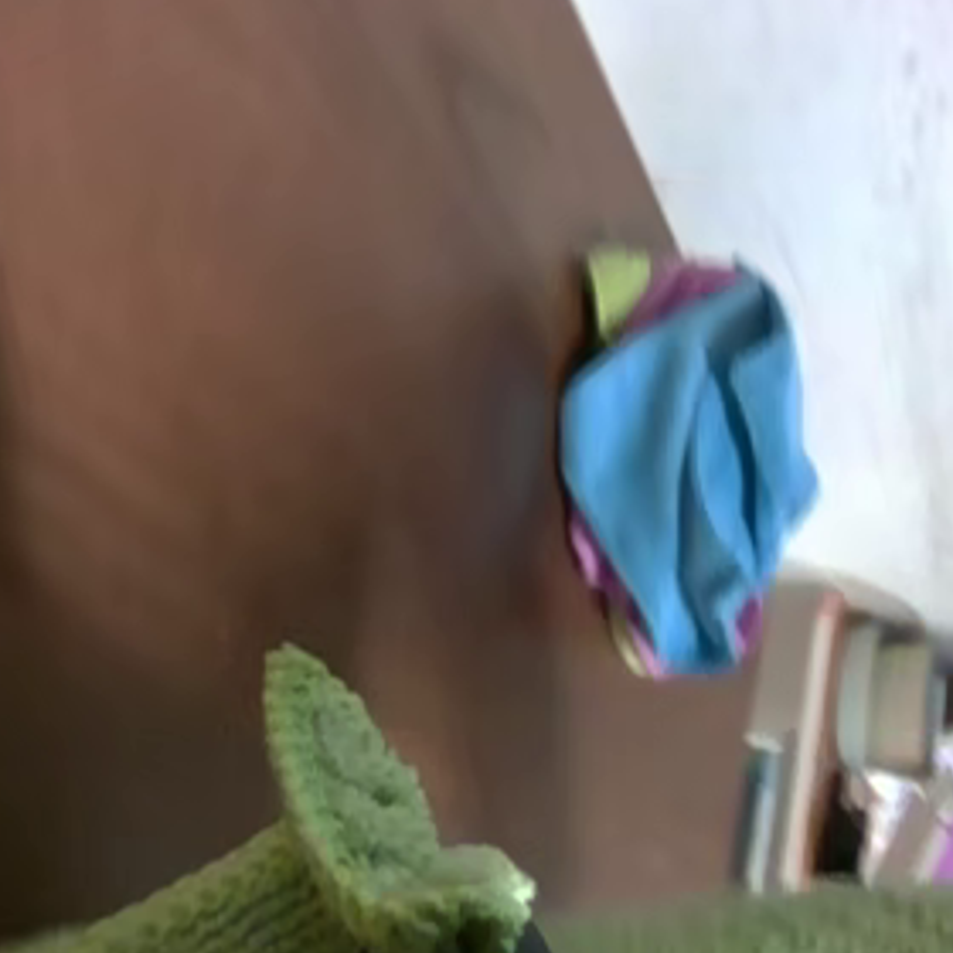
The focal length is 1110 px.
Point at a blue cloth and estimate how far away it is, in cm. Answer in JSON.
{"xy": [689, 471], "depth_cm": 50.2}
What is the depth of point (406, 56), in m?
0.37
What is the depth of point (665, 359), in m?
0.50
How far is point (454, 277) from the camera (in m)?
0.42
